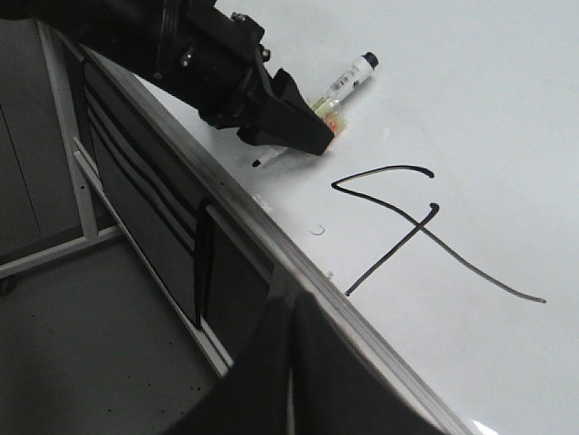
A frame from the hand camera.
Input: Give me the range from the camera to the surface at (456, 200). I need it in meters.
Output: 0.311 m
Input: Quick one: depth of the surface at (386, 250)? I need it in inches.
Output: 12.7 in
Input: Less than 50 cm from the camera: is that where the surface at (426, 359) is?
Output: yes
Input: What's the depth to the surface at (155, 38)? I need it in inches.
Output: 9.9 in
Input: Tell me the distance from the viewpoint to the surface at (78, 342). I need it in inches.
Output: 48.6 in
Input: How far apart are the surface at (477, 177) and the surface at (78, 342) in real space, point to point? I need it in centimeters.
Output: 121.8 cm
